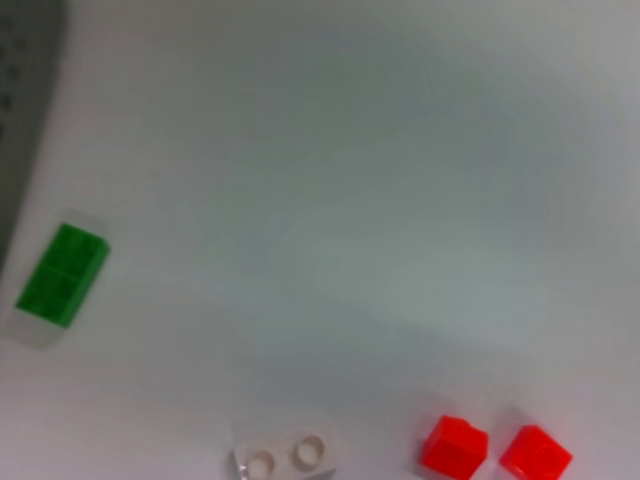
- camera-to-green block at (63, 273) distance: 202 millimeters
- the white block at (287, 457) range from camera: 189 millimeters
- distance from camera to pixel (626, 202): 231 millimeters
